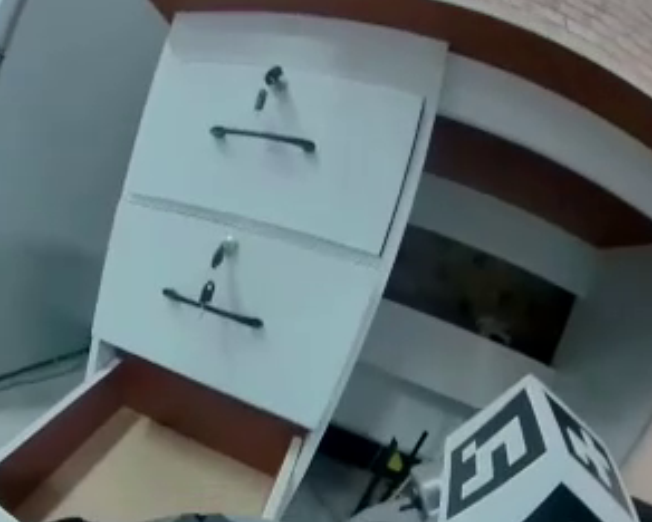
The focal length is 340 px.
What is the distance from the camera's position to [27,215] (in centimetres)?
50.9

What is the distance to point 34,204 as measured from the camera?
0.522 metres

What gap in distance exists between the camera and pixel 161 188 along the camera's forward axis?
364 millimetres

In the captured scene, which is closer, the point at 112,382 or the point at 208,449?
the point at 112,382

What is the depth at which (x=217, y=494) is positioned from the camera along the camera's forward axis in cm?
36.3

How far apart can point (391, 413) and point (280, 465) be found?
20.13 inches

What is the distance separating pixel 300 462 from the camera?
354 millimetres

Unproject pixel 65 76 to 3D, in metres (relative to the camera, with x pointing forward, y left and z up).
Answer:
(0.535, 0.471, 0.413)

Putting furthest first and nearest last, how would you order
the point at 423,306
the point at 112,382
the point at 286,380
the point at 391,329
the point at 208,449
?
the point at 423,306, the point at 391,329, the point at 208,449, the point at 112,382, the point at 286,380

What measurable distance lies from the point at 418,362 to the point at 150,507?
662 millimetres

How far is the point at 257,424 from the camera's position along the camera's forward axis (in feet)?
1.371

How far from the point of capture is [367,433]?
2.838 ft

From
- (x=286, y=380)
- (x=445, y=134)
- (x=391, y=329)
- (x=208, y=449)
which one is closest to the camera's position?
(x=286, y=380)

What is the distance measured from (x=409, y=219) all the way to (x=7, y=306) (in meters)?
0.924

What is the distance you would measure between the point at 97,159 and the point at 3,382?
594mm

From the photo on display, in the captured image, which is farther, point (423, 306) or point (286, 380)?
point (423, 306)

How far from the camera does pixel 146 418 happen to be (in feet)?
1.402

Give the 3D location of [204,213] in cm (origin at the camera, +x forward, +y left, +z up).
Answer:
(35.9, 12.8, 5.6)

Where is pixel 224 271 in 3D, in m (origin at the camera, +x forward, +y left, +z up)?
(0.342, 0.102, -0.008)

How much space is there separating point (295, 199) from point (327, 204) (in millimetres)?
32

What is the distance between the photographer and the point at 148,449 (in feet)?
1.242

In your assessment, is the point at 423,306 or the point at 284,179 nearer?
the point at 284,179

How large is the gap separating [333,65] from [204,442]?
1.715 ft
